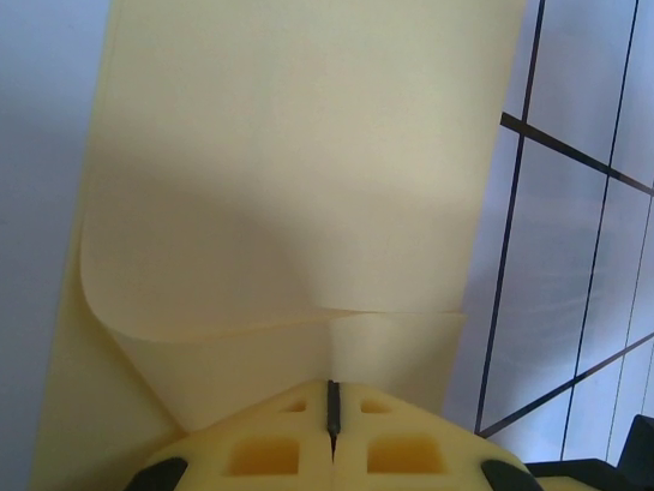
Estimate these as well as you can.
Query: What depth would a depth sensor at the camera report for the spot at (321, 47)? Reply in plain English.
Result: Along the camera's viewing axis, the spot at (321, 47) is 3.3 in out.
Query: How much distance separates the camera from the spot at (105, 469)? Reply in plain English.
Result: The z-distance from the camera to the spot at (105, 469) is 2.6 in.
Query: Distance of the spot at (441, 462) from camera < 2 in?
Result: nope
Query: closer to camera: the spot at (333, 217) or the spot at (137, 76)? Reply in plain English.
Result: Weighing the spot at (333, 217) against the spot at (137, 76) for camera distance, the nearer is the spot at (137, 76).
Query: Which one's nearer, the spot at (382, 39) or the spot at (69, 197)? Reply in plain English.
Result: In the comparison between the spot at (382, 39) and the spot at (69, 197), the closer to the camera is the spot at (69, 197).
